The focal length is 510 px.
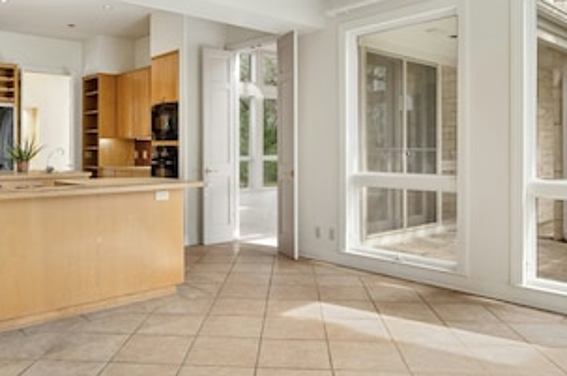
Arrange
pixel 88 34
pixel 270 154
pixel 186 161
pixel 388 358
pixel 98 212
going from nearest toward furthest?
pixel 388 358 < pixel 98 212 < pixel 186 161 < pixel 88 34 < pixel 270 154

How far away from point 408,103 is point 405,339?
9.03ft

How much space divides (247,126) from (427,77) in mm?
6407

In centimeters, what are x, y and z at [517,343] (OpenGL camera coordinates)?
(145, -96, -338)

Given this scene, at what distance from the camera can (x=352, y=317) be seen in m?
3.84

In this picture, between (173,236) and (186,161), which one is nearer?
(173,236)

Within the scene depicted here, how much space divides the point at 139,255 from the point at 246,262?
5.48ft

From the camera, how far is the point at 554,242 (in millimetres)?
5086

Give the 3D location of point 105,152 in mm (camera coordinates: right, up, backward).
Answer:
(-2747, 561, -7722)

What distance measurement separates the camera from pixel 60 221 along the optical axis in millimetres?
3625

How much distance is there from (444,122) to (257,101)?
6.75m

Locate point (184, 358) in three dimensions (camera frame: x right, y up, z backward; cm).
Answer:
(-58, -97, -302)

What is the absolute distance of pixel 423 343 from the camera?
334 cm

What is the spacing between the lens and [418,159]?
5172 millimetres

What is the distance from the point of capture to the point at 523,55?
403 centimetres

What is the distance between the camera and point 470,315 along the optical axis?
393cm

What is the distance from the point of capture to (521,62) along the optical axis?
13.2ft

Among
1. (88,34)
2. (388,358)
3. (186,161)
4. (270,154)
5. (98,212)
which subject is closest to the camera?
(388,358)

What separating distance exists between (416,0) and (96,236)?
3469mm

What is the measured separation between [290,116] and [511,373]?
3.65m

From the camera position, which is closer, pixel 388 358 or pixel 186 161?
pixel 388 358

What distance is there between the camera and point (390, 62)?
17.8ft

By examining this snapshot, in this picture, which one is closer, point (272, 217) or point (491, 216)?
point (491, 216)
